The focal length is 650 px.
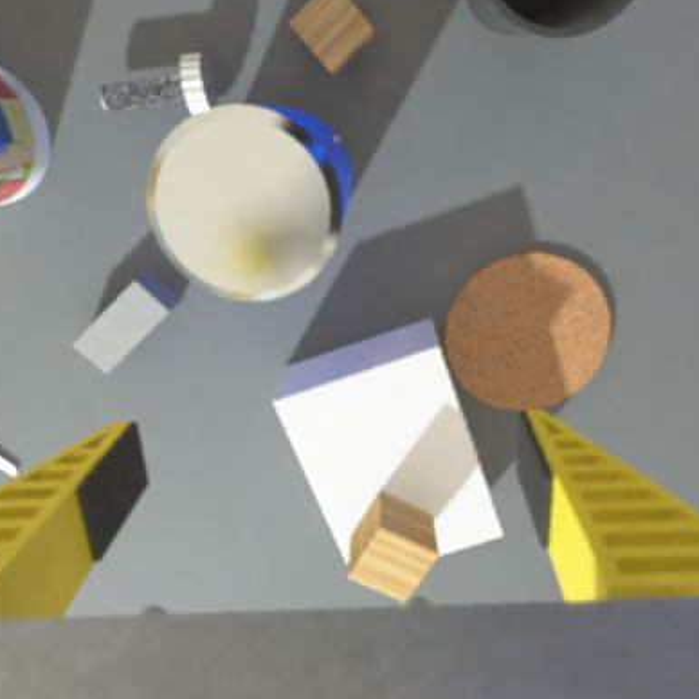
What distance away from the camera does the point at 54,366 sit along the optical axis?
37.8 cm

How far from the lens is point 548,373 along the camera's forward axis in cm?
36.5

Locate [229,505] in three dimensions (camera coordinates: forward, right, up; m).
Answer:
(0.406, -0.072, -0.095)

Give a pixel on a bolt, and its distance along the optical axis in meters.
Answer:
(166, 90), 0.308 meters

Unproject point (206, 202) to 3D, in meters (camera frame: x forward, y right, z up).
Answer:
(0.223, -0.047, 0.049)

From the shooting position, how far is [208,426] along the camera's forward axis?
0.388 metres

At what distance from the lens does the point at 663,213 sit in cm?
33.6

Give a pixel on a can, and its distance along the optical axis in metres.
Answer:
(249, 199), 0.222 metres

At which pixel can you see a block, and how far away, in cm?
(127, 321), 34.4 cm

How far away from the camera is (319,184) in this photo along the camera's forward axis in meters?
0.219

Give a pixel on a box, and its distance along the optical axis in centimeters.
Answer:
[388,435], 33.4 centimeters

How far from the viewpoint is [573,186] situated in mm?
334

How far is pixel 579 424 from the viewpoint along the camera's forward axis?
380 millimetres

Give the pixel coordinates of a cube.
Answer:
(391, 546)

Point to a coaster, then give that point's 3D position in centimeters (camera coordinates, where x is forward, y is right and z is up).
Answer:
(526,330), at (35.7, 9.9, 1.1)

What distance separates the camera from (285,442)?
0.390 metres
